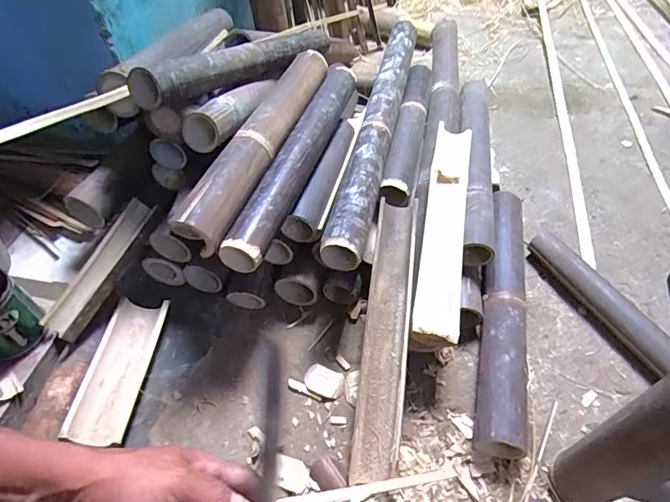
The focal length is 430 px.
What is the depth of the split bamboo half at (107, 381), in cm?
68.9
